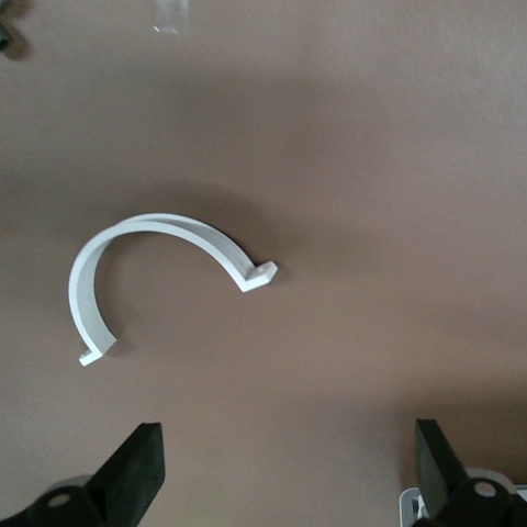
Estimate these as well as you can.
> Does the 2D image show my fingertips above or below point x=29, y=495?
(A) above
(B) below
A
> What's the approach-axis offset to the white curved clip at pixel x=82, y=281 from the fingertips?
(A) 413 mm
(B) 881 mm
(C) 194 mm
C
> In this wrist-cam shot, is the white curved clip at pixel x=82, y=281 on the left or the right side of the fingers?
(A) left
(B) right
A
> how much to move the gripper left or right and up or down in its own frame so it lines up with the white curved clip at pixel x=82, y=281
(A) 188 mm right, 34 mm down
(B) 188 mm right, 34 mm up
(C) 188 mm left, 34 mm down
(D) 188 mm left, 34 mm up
D
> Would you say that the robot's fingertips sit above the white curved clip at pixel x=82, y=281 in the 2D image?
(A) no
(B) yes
A
